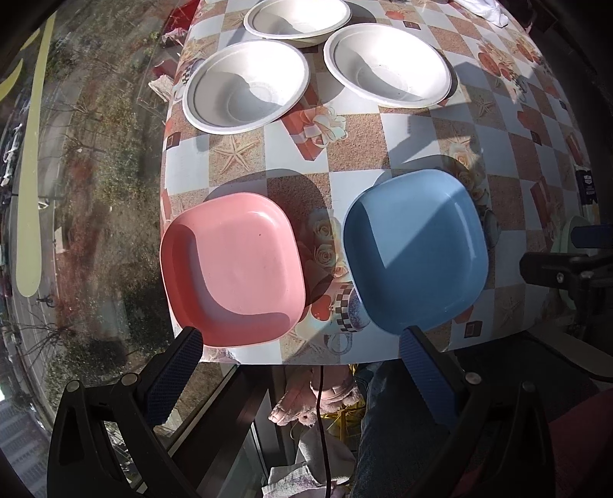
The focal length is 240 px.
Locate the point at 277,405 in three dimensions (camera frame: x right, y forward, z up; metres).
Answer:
(-0.065, 0.556, -0.395)

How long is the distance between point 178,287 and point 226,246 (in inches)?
2.71

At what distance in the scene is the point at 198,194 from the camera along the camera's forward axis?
0.793 feet

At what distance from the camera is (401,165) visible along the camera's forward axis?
214 mm

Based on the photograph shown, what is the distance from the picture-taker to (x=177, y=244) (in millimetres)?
226

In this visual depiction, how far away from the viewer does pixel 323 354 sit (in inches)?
9.52

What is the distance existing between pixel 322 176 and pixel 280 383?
2.209ft

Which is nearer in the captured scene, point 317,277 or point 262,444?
point 317,277

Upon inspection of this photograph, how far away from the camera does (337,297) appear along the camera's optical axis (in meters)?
0.24

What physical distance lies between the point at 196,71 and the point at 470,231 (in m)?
0.34

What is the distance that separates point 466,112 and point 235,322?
369 millimetres

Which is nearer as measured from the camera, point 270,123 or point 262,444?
point 270,123

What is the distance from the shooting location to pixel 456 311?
19.4 cm

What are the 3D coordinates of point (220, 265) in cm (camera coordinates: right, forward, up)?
(-8.5, 23.7, -0.6)

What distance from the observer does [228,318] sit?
0.782 ft

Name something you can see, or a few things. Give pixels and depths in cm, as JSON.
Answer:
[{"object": "blue square plate", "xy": [415, 249], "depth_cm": 21.6}, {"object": "pink square plate", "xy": [231, 268], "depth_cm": 23.6}]

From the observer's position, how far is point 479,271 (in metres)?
0.19
